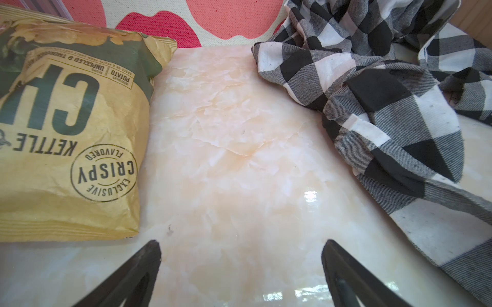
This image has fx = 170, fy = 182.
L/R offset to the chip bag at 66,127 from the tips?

For the chip bag at 66,127: 141 mm left.

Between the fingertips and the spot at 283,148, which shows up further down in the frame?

The fingertips are further down in the frame.

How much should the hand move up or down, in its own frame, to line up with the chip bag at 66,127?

Shift 42 mm up to line up.

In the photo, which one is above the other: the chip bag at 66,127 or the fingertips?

The chip bag at 66,127 appears above the fingertips in the photo.

